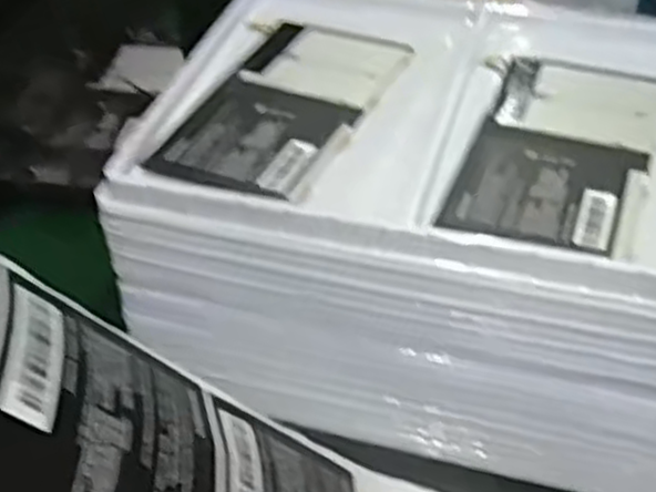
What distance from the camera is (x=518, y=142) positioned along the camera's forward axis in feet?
1.559

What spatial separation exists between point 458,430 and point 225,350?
142mm

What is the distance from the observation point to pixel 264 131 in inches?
19.04

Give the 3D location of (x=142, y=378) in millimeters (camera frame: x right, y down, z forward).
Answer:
(-56, 40, 256)

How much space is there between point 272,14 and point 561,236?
0.895ft

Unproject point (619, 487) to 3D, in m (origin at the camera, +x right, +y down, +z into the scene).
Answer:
(0.163, 0.134, 0.481)

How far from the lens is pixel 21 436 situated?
0.207 metres

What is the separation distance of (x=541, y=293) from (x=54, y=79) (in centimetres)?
52.5

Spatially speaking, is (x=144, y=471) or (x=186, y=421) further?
(x=186, y=421)

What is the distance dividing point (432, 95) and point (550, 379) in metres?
0.177

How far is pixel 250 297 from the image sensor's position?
0.462 m

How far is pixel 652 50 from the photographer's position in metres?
0.543

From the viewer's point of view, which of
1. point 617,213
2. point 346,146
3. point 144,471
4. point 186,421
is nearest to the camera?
point 144,471

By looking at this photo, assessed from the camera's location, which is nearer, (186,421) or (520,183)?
(186,421)

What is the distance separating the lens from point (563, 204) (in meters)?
0.430

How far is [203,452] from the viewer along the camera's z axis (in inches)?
10.19

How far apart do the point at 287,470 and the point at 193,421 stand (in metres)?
0.047

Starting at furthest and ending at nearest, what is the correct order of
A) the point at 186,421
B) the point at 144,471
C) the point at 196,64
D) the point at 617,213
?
1. the point at 196,64
2. the point at 617,213
3. the point at 186,421
4. the point at 144,471

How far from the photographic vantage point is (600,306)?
40.7cm

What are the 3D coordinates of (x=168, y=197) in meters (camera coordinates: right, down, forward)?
(-0.081, -0.024, 0.440)

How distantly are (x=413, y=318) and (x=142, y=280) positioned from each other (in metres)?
0.151

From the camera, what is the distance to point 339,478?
323mm

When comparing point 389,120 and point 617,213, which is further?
point 389,120
